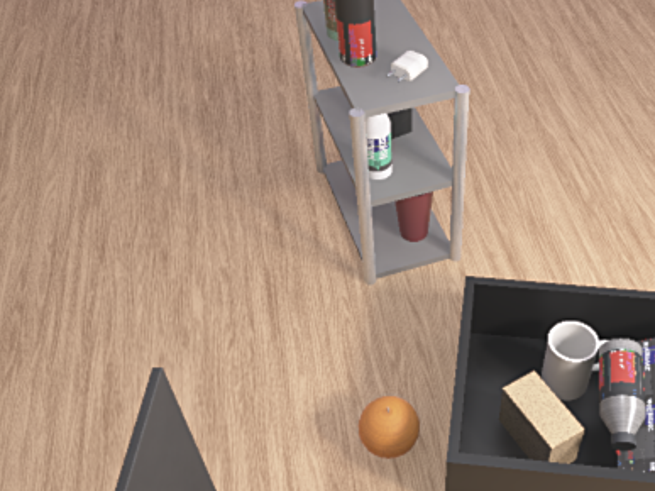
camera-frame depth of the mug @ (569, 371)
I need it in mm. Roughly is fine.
1035

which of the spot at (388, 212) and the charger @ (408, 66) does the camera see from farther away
spot at (388, 212)

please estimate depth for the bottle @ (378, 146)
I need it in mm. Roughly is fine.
1146

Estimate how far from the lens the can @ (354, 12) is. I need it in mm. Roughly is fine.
1049

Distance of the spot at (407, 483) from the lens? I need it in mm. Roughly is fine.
1029

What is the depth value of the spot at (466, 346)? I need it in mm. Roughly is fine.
1028

